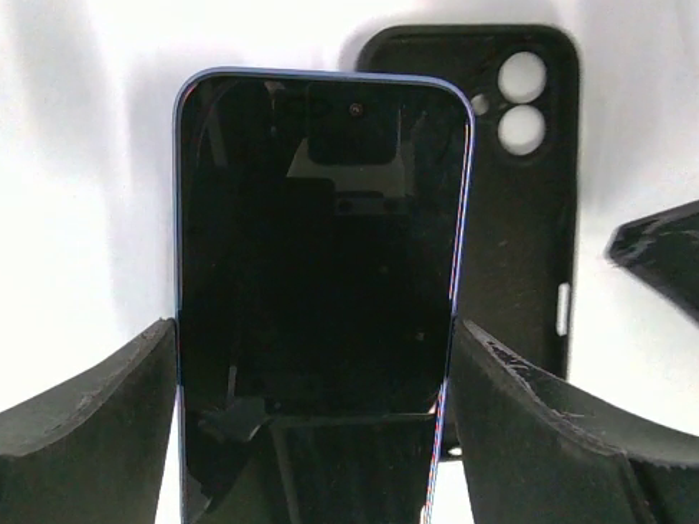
Between the surface at (460, 365) and the black phone case near (527, 249), which is further from where the shot was taken? -> The black phone case near (527, 249)
Which lies at a shorter distance from the camera: the surface at (264, 282) or the surface at (451, 470)? -> The surface at (264, 282)
From the camera's point of view, is the surface at (521, 444) or the surface at (586, 53) farther away? -> The surface at (586, 53)
how far away is the black phone case near (527, 249) from the surface at (451, 470)
In m, please. -> Approximately 0.090 metres
